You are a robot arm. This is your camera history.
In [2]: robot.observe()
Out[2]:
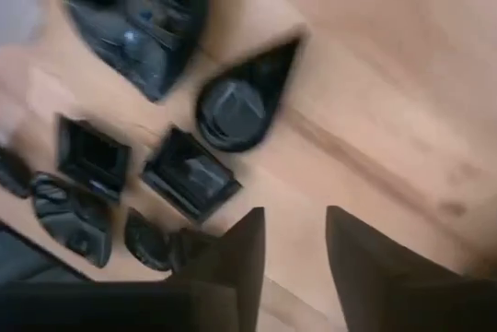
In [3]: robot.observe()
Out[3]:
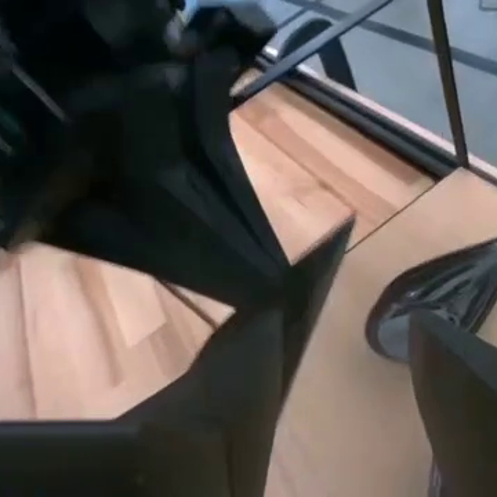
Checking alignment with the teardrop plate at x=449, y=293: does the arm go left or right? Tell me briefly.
To bring the tool in line with the teardrop plate at x=449, y=293, nudge it right.
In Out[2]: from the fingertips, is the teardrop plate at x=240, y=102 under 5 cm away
no
